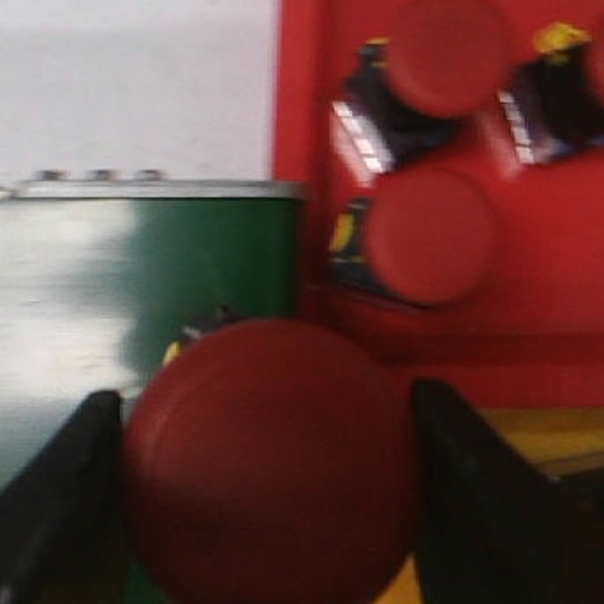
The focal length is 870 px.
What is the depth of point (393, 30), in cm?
24.6
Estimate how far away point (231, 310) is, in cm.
23.6
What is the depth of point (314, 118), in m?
0.290
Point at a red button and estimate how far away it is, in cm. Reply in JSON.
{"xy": [449, 57], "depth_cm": 24.5}
